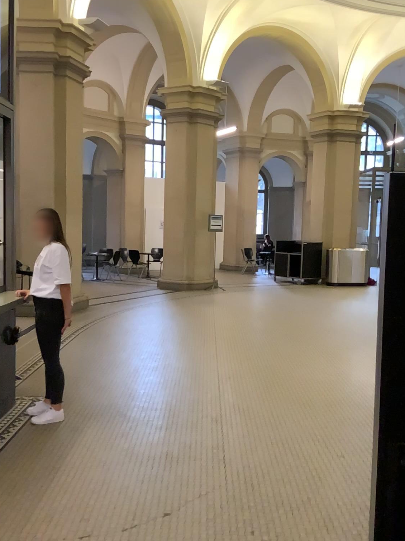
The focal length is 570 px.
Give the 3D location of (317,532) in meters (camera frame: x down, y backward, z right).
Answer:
(1.37, -2.99, 0.60)

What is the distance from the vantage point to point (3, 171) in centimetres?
460

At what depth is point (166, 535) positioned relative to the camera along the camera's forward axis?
2.93 m

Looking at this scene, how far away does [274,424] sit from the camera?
450cm

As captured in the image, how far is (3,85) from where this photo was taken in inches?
176

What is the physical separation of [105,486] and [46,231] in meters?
1.94

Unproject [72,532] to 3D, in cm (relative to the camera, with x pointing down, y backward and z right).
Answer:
(133, -292, -66)

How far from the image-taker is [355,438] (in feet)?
14.1

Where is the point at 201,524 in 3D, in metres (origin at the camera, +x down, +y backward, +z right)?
(1.35, -3.04, 0.00)

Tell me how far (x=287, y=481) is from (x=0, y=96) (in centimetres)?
350

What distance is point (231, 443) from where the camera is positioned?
4.13m

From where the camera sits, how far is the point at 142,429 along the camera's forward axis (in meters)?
4.33

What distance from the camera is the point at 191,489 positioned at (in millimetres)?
3441

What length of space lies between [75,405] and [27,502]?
159 cm

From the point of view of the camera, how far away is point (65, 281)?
4380 millimetres
